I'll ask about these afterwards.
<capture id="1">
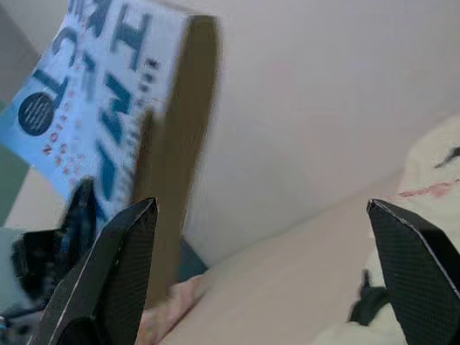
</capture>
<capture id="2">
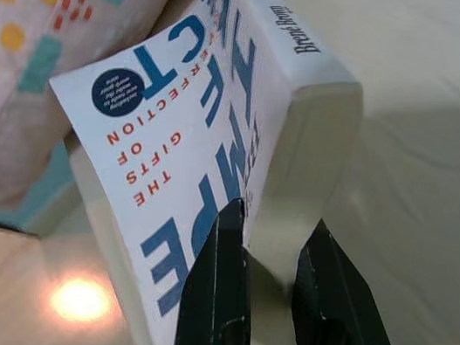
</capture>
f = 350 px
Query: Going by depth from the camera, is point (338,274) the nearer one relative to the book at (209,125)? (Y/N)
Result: Y.
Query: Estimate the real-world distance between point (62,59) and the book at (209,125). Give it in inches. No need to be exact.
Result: 5
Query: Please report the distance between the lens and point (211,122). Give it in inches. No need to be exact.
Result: 6
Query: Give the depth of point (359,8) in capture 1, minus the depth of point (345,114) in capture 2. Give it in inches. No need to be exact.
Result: 31
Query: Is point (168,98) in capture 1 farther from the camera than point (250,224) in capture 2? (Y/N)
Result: Y.
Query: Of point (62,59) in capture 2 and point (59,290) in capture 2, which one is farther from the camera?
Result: point (59,290) in capture 2
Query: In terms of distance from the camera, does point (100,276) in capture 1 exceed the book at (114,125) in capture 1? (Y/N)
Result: N.
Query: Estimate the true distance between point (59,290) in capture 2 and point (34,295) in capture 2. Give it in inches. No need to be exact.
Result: 3
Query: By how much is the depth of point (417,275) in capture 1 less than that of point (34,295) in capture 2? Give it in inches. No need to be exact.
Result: 30
